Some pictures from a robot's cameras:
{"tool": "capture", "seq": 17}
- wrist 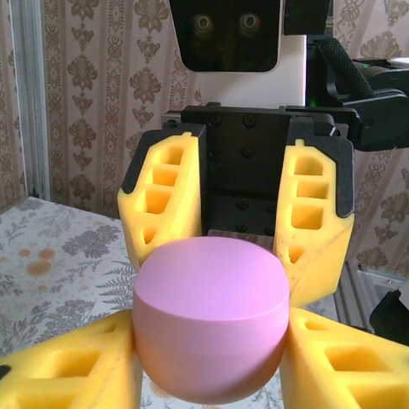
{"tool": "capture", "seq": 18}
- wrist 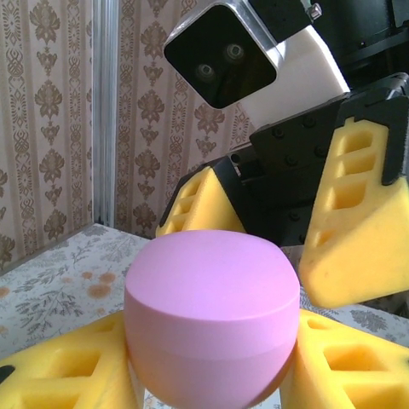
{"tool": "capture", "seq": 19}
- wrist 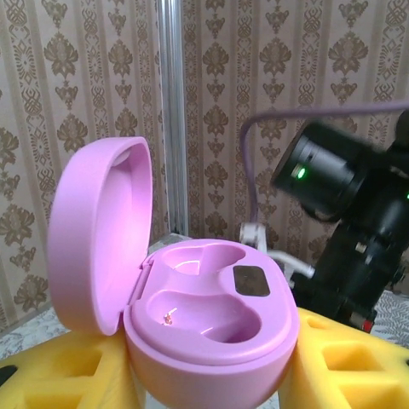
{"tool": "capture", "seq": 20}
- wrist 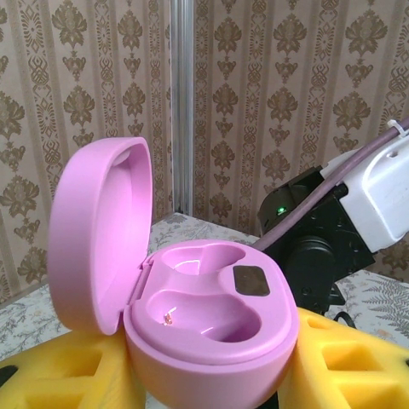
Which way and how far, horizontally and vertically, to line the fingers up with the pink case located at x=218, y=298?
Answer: right 0.1 inches; up 0.7 inches
